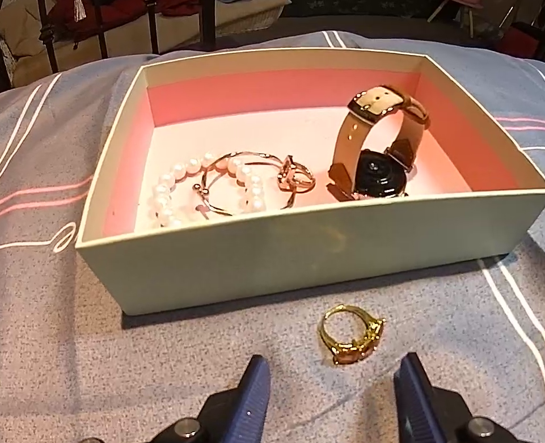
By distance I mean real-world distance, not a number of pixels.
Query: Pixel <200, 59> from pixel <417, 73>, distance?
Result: Around 15.4 centimeters.
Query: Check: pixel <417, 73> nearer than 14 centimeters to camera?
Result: No.
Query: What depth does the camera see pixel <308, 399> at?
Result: Around 11.1 centimeters.
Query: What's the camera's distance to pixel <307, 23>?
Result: Around 197.0 centimeters.
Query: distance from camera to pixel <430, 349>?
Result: Around 12.2 centimeters.
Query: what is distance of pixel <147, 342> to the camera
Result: Around 13.2 centimeters.
